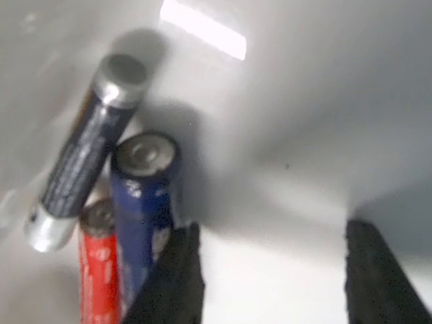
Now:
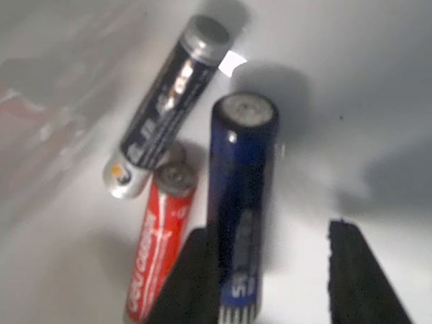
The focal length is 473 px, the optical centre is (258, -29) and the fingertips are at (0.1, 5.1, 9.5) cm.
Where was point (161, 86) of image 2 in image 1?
[74, 134]
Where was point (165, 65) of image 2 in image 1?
[79, 112]
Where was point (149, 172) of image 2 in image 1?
[73, 220]
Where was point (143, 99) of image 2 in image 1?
[60, 149]
